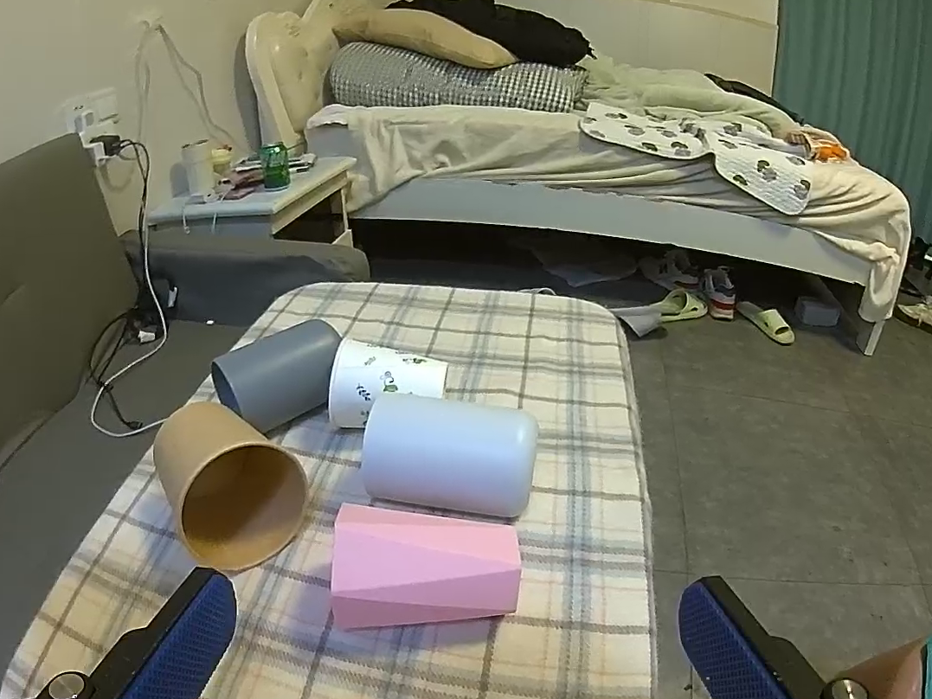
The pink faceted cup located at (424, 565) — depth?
About 0.257 metres.
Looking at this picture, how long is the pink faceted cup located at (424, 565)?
Around 0.095 metres, longest side.
